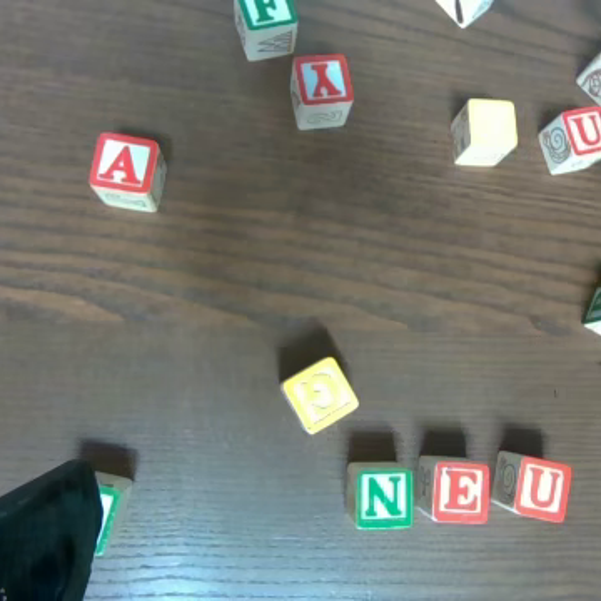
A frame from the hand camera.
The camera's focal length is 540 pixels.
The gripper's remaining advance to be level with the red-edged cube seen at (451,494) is 139 mm.
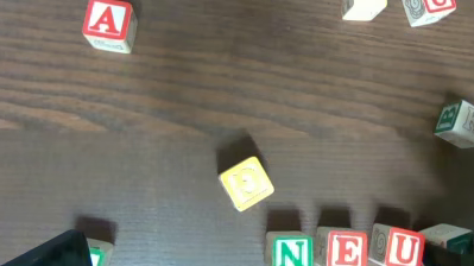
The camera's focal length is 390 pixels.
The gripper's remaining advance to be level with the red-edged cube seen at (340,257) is 138 mm.
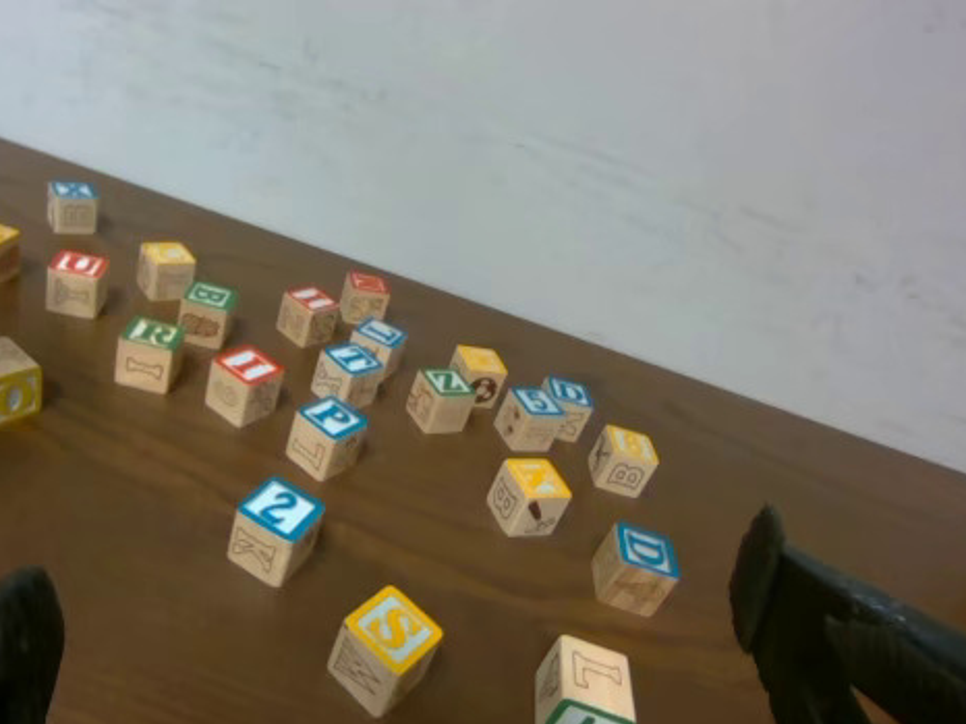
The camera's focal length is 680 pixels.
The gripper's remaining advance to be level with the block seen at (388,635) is 117 mm.
